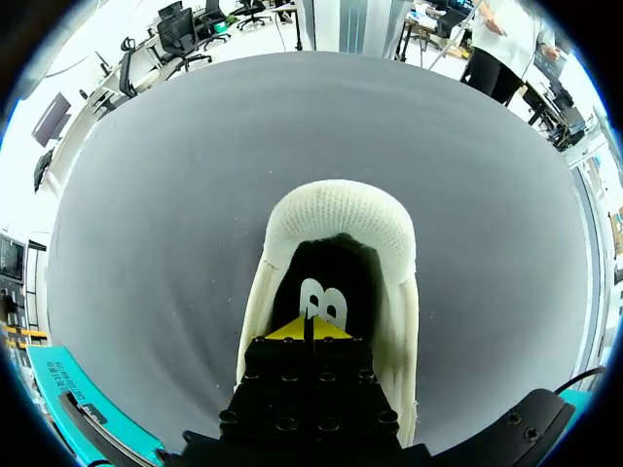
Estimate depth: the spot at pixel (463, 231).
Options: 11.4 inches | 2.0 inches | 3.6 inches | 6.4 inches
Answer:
6.4 inches
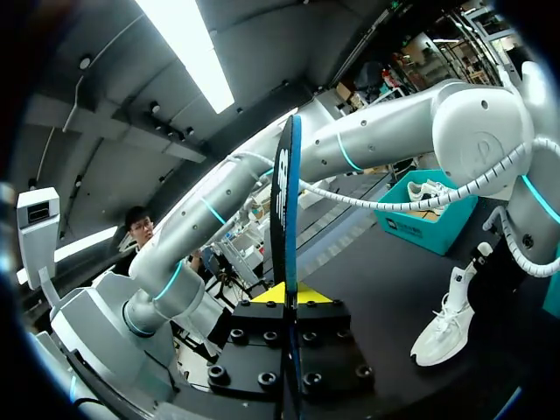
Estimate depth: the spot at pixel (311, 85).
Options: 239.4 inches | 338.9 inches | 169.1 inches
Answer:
169.1 inches
